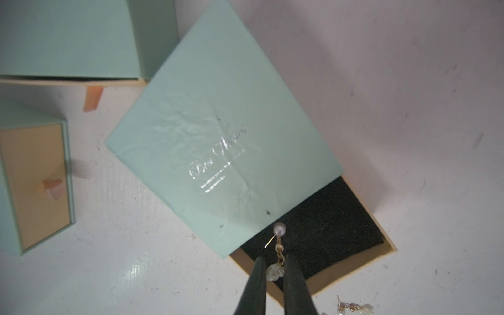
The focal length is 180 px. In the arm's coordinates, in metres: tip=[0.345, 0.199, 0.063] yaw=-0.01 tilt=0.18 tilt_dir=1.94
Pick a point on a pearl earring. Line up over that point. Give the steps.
Pearl earring: pixel (273, 271)
Going straight down, the gripper lands at: (268, 209)
Error right in the picture ≈ 0.005 m
Error up in the picture ≈ -0.027 m
Picture right, in the arm's axes = (cos(yaw), sin(yaw)) = (cos(-0.01), sin(-0.01)) = (1.000, -0.010)
Picture up, in the arm's axes = (-sin(yaw), cos(yaw)) = (0.010, 1.000)
Move = error right * picture right + error up * picture up = 0.005 * (1.000, -0.010) + (-0.027) * (0.010, 1.000) = (0.005, -0.027) m
New position = tip + move = (0.345, 0.199) + (0.005, -0.027) = (0.350, 0.172) m
Distance to move = sqrt(0.005^2 + (-0.027)^2) = 0.027 m
Lined up before the move (within 0.02 m)? 0.027 >= 0.02, so no
